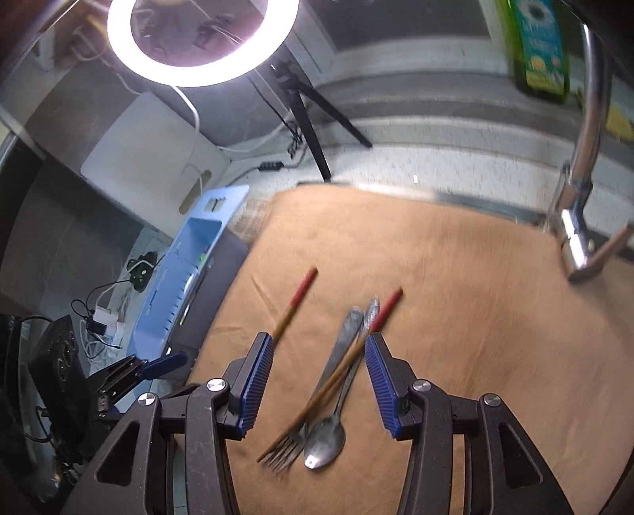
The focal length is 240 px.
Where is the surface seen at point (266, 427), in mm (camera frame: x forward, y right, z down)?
(212, -53, 156)

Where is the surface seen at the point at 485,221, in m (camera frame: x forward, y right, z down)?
(0.192, 0.160, -0.051)

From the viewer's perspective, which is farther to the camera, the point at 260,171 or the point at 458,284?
the point at 260,171

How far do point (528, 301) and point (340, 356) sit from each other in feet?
0.576

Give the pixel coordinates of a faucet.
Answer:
(583, 178)

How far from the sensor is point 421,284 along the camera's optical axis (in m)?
0.203

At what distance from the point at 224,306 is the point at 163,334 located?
0.757 feet

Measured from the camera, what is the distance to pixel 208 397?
2.62 inches

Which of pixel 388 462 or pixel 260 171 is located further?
pixel 260 171

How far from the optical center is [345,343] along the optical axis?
216mm

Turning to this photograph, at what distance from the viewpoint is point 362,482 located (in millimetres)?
147

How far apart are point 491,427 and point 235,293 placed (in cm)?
30.8

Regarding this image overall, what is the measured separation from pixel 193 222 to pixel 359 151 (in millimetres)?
336

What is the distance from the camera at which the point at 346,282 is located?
243 millimetres

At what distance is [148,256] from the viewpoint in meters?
0.631

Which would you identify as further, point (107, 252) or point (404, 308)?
point (107, 252)

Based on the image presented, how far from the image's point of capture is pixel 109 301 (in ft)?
2.135

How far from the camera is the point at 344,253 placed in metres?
0.258
